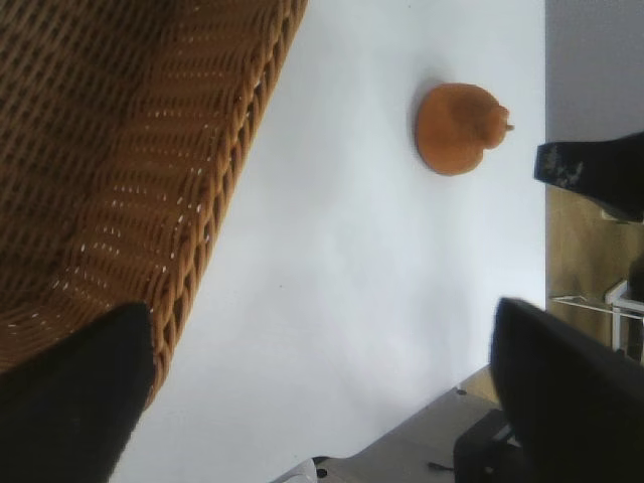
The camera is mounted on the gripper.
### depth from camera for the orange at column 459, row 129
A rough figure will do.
Around 0.47 metres

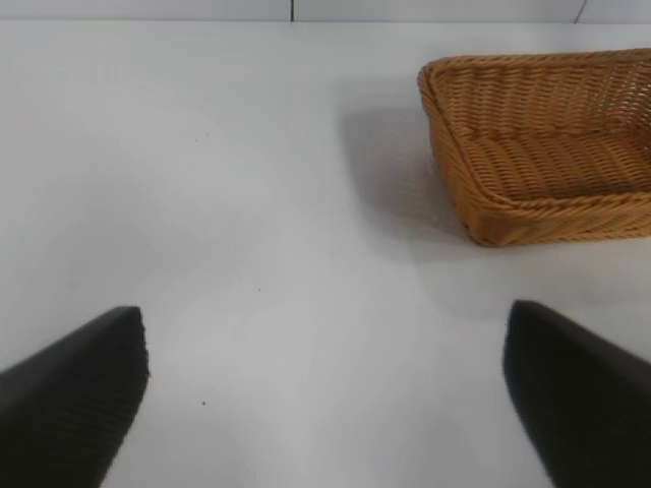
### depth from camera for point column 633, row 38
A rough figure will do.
Around 0.71 metres

